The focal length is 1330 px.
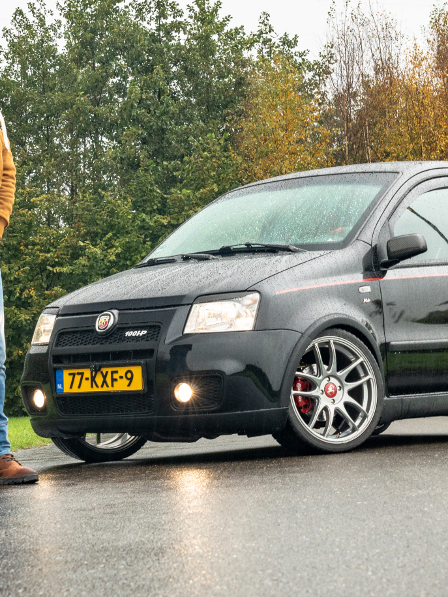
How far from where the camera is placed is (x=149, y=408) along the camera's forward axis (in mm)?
7096

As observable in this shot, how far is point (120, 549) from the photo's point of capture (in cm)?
449

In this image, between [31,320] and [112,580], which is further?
[31,320]

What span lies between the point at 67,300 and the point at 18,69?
5021 cm

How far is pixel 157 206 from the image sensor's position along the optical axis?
50448 millimetres

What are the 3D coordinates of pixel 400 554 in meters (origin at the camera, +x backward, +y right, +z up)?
(-4.17, 0.55, -0.80)

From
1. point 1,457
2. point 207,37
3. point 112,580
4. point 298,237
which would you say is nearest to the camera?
point 112,580

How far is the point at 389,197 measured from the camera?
26.5ft

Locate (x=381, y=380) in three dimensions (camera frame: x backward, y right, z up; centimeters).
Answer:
(-748, 88, -46)

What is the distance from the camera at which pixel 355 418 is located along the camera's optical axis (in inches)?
292

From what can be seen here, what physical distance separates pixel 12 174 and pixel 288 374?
1773 millimetres

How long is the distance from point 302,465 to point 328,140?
3523 cm

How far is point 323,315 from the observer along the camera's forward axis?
725cm

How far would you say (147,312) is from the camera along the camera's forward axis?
7.28 meters

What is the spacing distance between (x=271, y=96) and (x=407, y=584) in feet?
132

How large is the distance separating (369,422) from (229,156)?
42325mm

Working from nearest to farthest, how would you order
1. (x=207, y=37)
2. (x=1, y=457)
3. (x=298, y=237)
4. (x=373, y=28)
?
(x=1, y=457) < (x=298, y=237) < (x=373, y=28) < (x=207, y=37)

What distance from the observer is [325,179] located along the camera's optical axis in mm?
8620

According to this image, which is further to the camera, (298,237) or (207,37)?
(207,37)

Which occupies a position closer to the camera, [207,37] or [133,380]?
[133,380]

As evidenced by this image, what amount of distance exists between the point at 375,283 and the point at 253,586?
408 centimetres

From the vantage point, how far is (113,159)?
5143cm

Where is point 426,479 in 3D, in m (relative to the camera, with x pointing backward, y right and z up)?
(-5.98, 0.91, -0.81)
